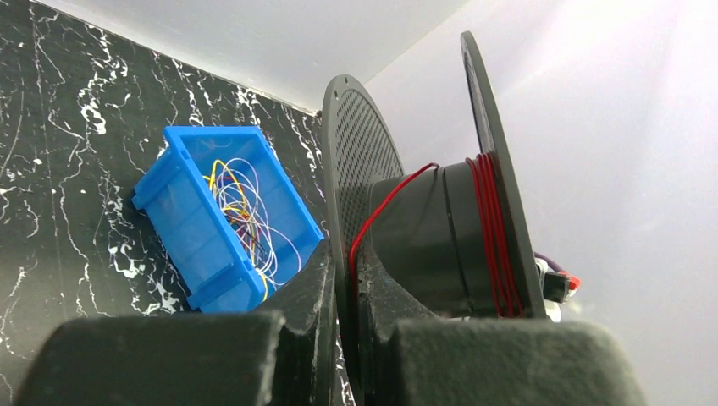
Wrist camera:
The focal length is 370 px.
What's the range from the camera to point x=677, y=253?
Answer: 586 millimeters
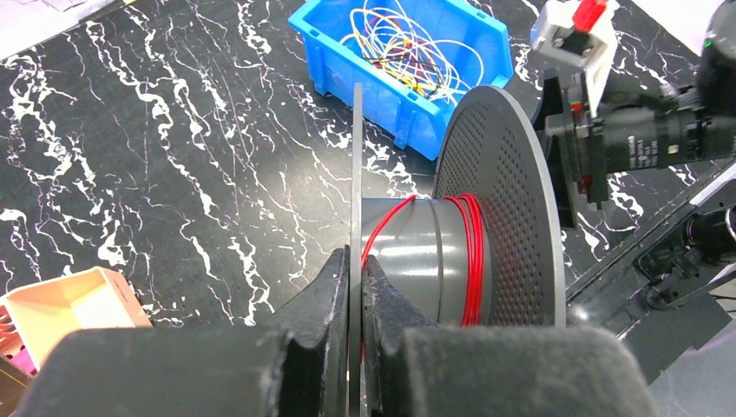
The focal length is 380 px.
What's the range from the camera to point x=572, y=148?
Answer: 262 millimeters
